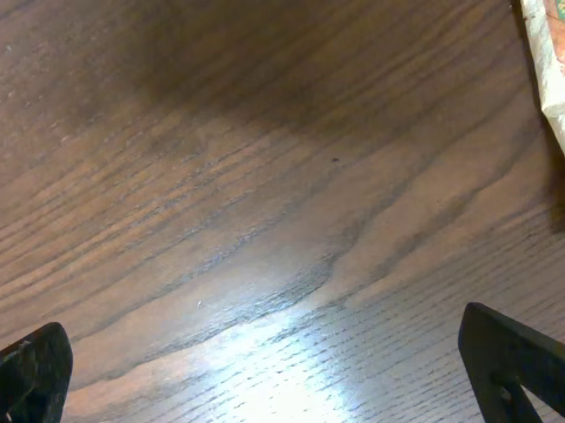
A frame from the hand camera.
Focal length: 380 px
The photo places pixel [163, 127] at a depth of 17.1 cm.
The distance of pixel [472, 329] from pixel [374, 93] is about 11.5 cm.
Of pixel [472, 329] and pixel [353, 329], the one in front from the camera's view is pixel [472, 329].
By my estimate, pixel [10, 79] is 16.6 cm from the camera.
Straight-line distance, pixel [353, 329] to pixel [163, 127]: 13.2 cm.
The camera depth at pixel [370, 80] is 17.1 cm.
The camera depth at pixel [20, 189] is 17.3 cm.
